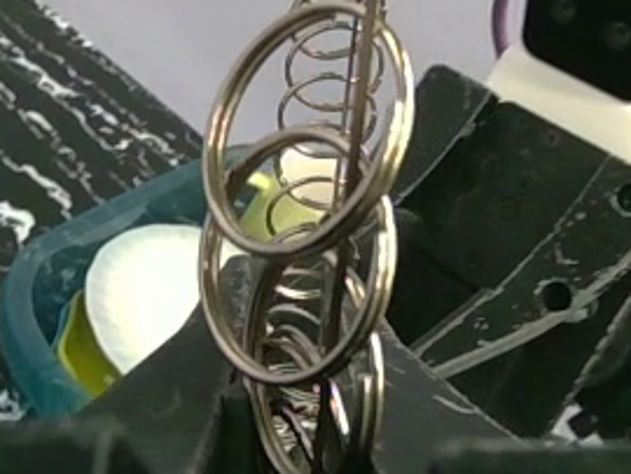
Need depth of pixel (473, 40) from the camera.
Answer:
Close to 0.826m.
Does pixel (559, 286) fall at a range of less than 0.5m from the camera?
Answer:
Yes.
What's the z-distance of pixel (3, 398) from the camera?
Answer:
Estimated at 0.575m.
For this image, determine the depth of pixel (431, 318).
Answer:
It's roughly 0.230m from the lens.
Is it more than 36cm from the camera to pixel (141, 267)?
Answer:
Yes.
